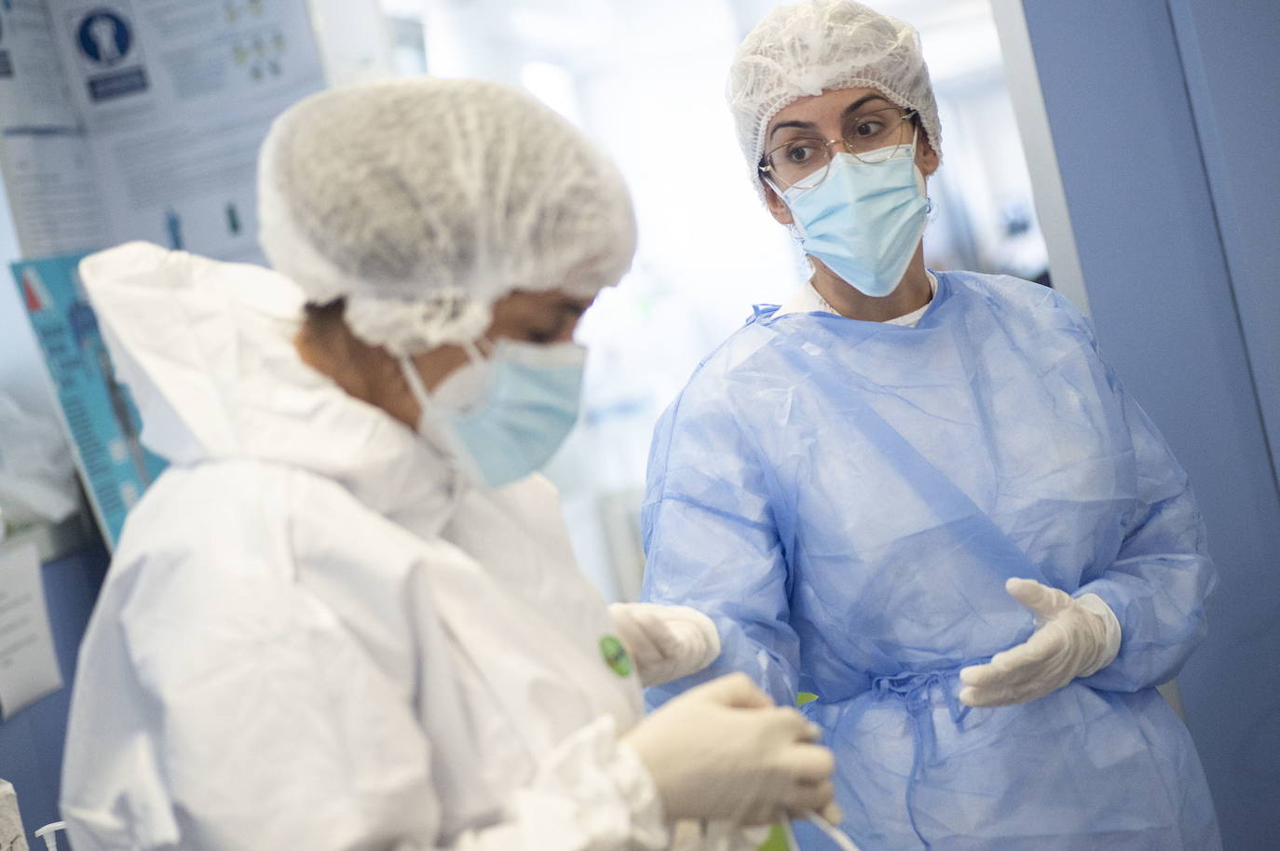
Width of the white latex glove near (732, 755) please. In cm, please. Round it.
9cm

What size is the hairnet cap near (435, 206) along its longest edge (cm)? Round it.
23cm

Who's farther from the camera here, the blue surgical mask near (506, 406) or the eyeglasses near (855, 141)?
the eyeglasses

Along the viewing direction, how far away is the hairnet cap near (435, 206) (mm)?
953mm

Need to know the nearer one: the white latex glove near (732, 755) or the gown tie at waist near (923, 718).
the white latex glove

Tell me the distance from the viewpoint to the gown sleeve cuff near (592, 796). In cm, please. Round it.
93cm

